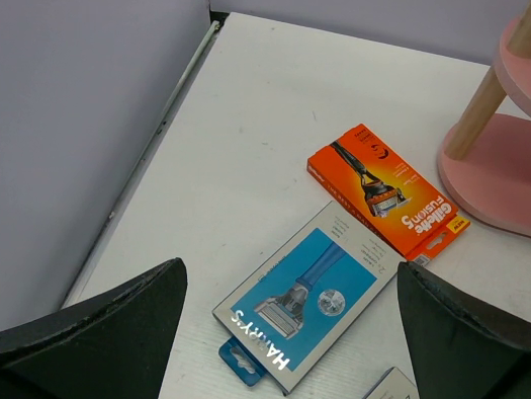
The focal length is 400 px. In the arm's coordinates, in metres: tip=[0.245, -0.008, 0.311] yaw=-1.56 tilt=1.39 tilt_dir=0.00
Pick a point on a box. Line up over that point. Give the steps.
Box: pixel (289, 312)
Where the gripper would land: (288, 373)
Offset right in the image ≈ 0.000 m
Offset up in the image ≈ 0.059 m
Image right, in the arm's axes = (cos(yaw), sin(yaw)) = (cos(-1.56), sin(-1.56)) = (0.011, -1.000)
Image up, in the arm's axes = (-sin(yaw), cos(yaw)) = (1.000, 0.011)
Move = offset right × image right + offset up × image up = 0.000 × (0.011, -1.000) + 0.059 × (1.000, 0.011) = (0.059, 0.001) m
New position = tip + move = (0.245, -0.008) + (0.059, 0.001) = (0.304, -0.007) m
Distance to move = √(0.059² + 0.001²) = 0.059 m
Already lined up (within 0.02 m)? 0.059 ≥ 0.02, so no
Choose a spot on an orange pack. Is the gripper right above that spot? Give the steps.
Orange pack: pixel (359, 168)
Where the gripper would land: (288, 373)
Offset right in the image ≈ 0.082 m
Offset up in the image ≈ 0.248 m
Image right, in the arm's axes = (cos(yaw), sin(yaw)) = (cos(-1.56), sin(-1.56)) = (0.011, -1.000)
Image up, in the arm's axes = (-sin(yaw), cos(yaw)) = (1.000, 0.011)
Move = offset right × image right + offset up × image up = 0.082 × (0.011, -1.000) + 0.248 × (1.000, 0.011) = (0.249, -0.079) m
New position = tip + move = (0.245, -0.008) + (0.249, -0.079) = (0.494, -0.087) m
Distance to move = √(0.249² + (-0.079)²) = 0.261 m
Lined up (within 0.02 m)? 0.261 ≥ 0.02, so no
